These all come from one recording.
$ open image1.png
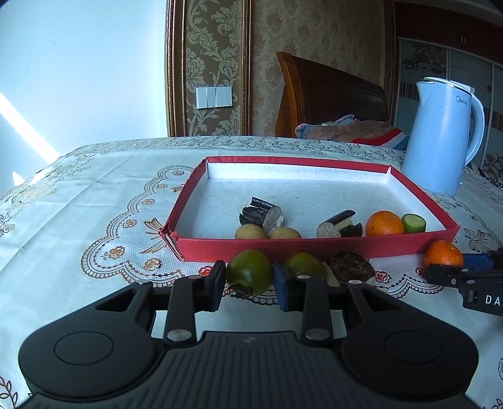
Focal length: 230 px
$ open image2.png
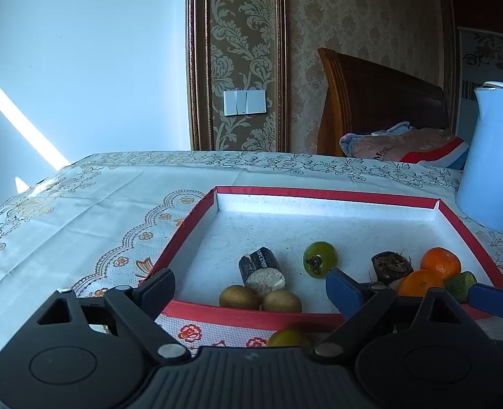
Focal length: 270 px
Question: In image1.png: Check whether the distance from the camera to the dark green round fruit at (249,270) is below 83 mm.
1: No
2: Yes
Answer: 1: No

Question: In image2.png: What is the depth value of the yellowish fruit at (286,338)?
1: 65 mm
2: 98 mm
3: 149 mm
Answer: 3: 149 mm

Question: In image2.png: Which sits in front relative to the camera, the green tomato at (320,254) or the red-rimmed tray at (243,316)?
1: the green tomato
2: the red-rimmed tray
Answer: 2: the red-rimmed tray

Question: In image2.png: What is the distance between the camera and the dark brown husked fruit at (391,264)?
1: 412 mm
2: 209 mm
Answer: 2: 209 mm

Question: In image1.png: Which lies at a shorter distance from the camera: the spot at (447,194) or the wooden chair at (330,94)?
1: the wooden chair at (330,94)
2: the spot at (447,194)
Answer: 2: the spot at (447,194)

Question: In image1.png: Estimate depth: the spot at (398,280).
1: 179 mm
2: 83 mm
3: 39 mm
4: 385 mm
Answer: 1: 179 mm

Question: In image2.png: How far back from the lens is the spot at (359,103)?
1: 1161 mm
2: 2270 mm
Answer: 1: 1161 mm

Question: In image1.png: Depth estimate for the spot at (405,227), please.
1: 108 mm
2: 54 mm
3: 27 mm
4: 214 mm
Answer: 4: 214 mm

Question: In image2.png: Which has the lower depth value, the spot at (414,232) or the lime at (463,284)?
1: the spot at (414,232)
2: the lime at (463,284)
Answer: 2: the lime at (463,284)

